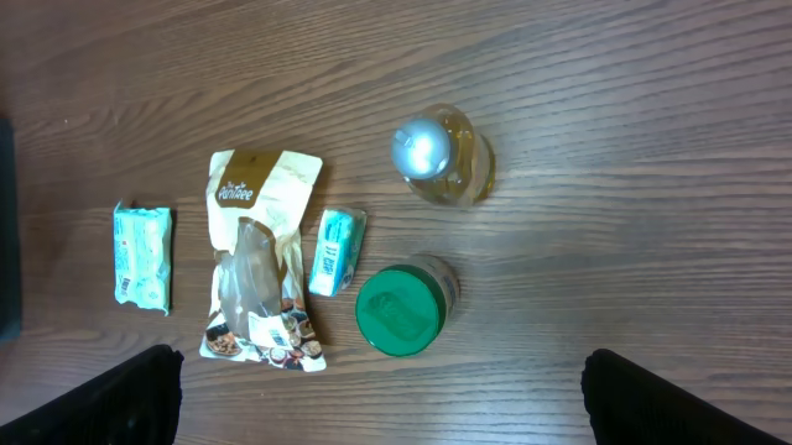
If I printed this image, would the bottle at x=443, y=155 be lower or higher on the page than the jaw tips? Higher.
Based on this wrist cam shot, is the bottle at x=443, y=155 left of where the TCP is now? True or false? False.
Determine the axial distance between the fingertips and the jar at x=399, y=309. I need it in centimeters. About 16.9 centimeters.
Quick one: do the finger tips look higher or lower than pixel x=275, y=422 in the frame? Higher.
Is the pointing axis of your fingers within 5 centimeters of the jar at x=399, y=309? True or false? False.
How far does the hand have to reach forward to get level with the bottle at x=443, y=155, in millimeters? About 123 millimeters.
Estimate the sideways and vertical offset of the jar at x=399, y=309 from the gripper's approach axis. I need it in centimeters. 0.4 centimeters to the right / 11.0 centimeters down.
